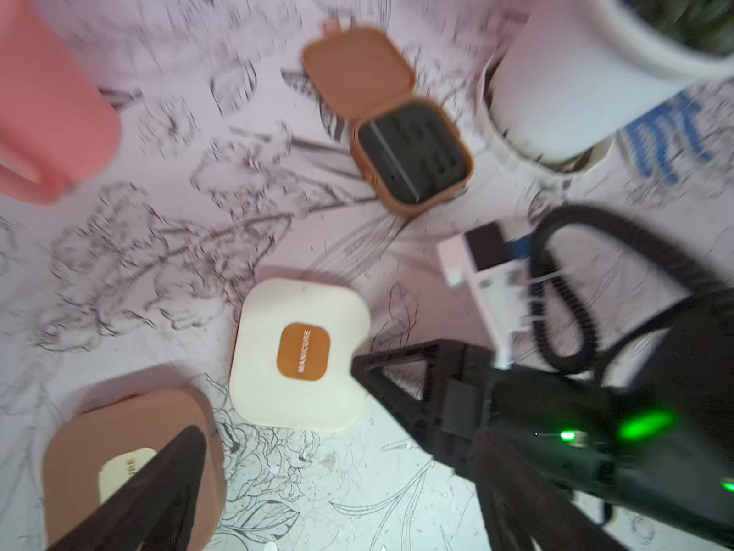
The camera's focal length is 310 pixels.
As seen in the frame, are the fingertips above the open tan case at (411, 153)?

No

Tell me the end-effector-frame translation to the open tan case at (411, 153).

0.072 m right, 0.046 m up, 0.271 m forward

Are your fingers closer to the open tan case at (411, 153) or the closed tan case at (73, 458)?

The closed tan case

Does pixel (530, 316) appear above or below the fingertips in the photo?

Above

